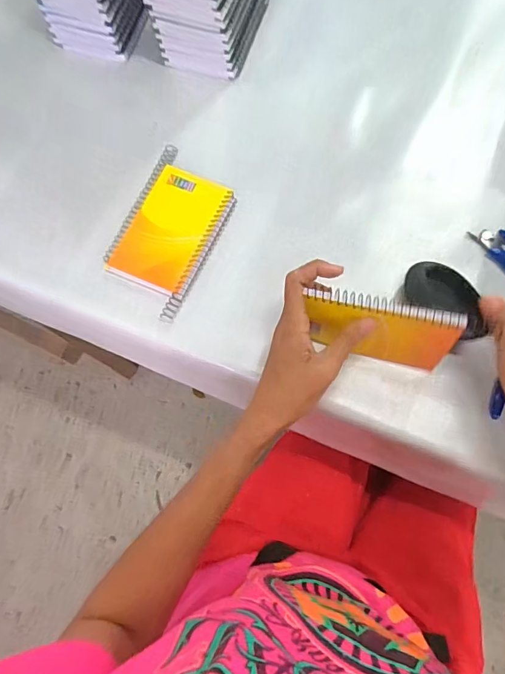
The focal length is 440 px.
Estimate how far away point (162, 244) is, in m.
0.434
